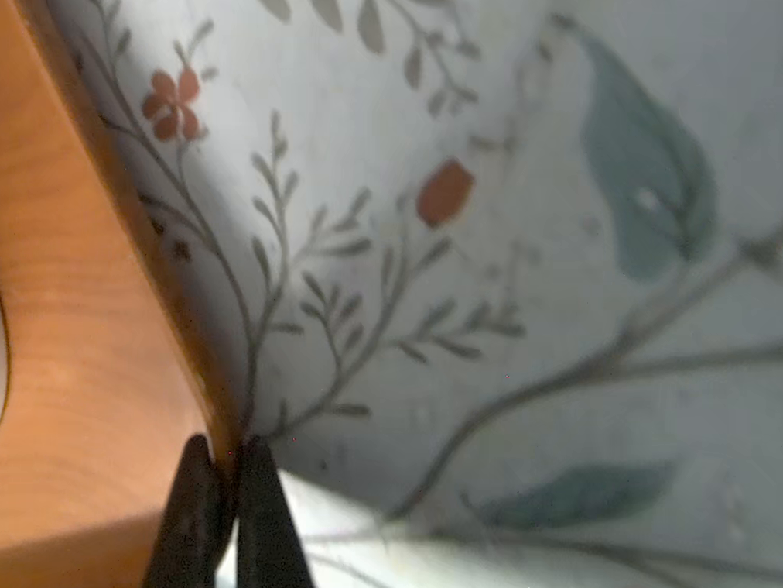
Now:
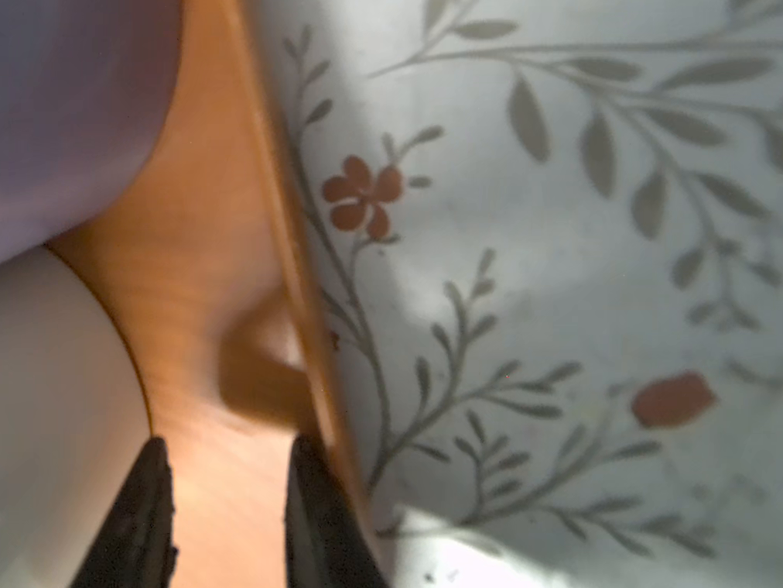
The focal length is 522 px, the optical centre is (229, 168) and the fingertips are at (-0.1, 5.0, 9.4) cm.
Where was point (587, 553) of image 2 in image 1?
[433, 376]
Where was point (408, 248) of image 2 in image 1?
[217, 136]
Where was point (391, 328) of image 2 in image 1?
[224, 217]
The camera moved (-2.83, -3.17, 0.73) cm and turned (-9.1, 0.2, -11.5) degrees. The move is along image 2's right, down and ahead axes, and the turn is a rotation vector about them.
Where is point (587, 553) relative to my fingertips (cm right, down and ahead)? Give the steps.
Same point in image 1: (433, 376)
Lens distortion: small
With the camera's turn undone = (433, 376) rotated by (9.1, -0.2, 11.5) degrees = (385, 319)
Disparity in y = 319 − 553 = -234 px
Pixels from centre = 319 − 168 = 151 px
Depth = (focal length × move down − pixels from centre × move ahead) / disparity = (522 × (-3.17) − 151 × 0.73) / (-234) = (-1654.74 − 110.23) / (-234) = -1764.97 / (-234) = 7.5 cm
Right of the camera ≈ 5.2 cm
Down from the camera ≈ 5.2 cm
From the fingertips = (right, down, depth) − fingertips = (5.2, 5.2, 7.5) − (-0.1, 5.0, 9.4) = (5.3, 0.2, -1.9) cm
If I closed now, would that point be between the fingertips? no
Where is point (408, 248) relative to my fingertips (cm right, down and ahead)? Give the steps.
Same point in image 1: (217, 136)
Lens distortion: small
With the camera's turn undone = (217, 136) rotated by (9.1, -0.2, 11.5) degrees = (230, 50)
Disparity in y = 50 − 248 = -198 px
Pixels from centre = 50 − 168 = -118 px
Depth = (focal length × move down − pixels from centre × move ahead) / disparity = (522 × (-3.17) − (-118) × 0.73) / (-198) = (-1654.74 − (-86.14)) / (-198) = -1568.6 / (-198) = 7.9 cm
Right of the camera = (x − centre x) × depth / focal length = (408 − 229) × 7.9 / 522 = 2.7 cm
Down from the camera = (y − centre y) × depth / focal length = (248 − 168) × 7.9 / 522 = 1.2 cm
From the fingertips = (right, down, depth) − fingertips = (2.7, 1.2, 7.9) − (-0.1, 5.0, 9.4) = (2.8, -3.8, -1.5) cm
If I closed now, would that point be between the fingertips? no
